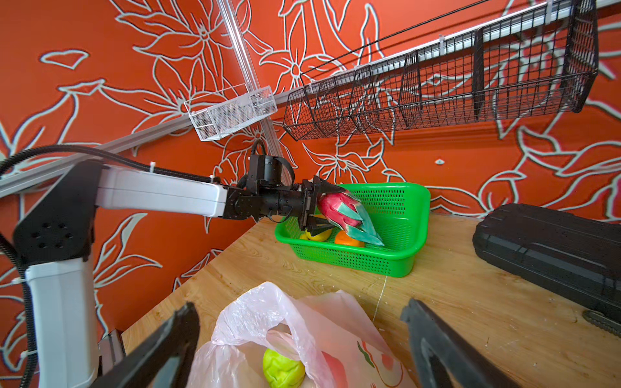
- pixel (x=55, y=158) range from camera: 508mm
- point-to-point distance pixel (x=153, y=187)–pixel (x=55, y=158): 400mm
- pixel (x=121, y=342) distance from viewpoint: 557mm
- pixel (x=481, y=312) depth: 370mm
